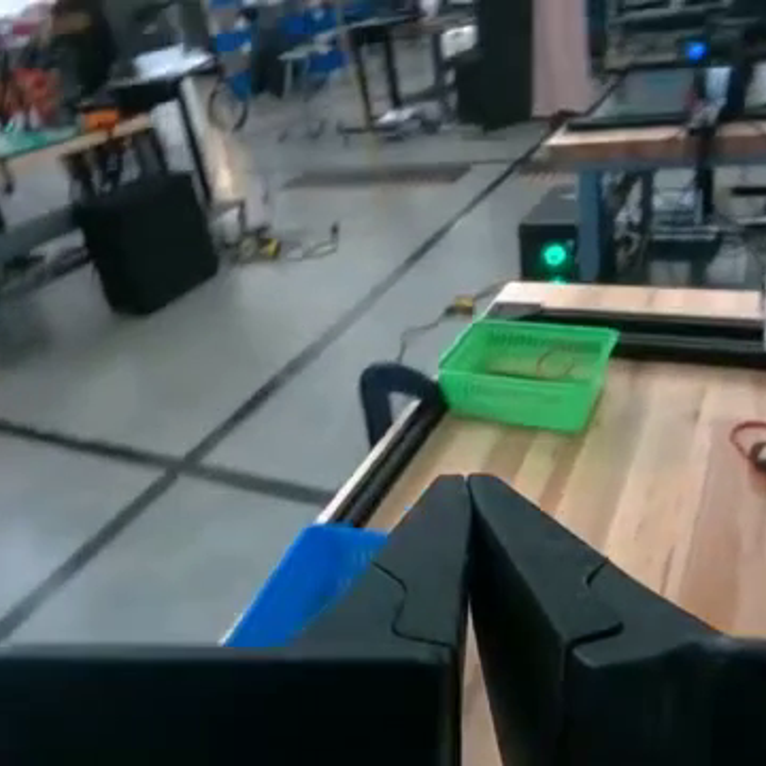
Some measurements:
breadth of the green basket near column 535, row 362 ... 156 millimetres
